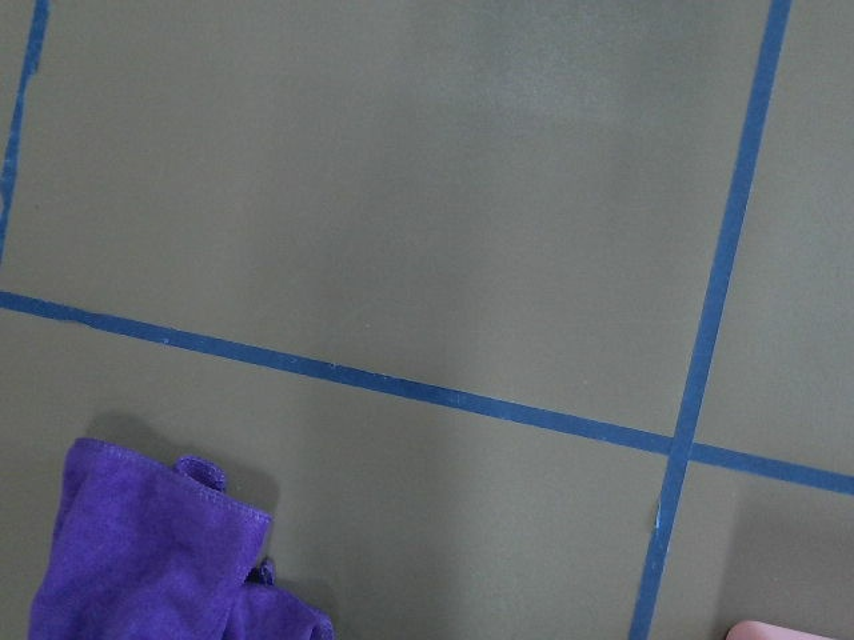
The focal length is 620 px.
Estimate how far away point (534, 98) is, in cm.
33.0
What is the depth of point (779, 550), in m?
0.321
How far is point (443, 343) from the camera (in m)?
0.336
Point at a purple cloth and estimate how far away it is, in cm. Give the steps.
Position in the image: (155, 550)
Opposite edges: (53, 537), (243, 581)
Size in pixels = √((243 − 53)² + (581 − 537)²) = 195 px
Physical size ≈ 10.4 cm
Depth = focal length × physical size / size in pixels = 620 × 10.4 / 195 = 33.1 cm
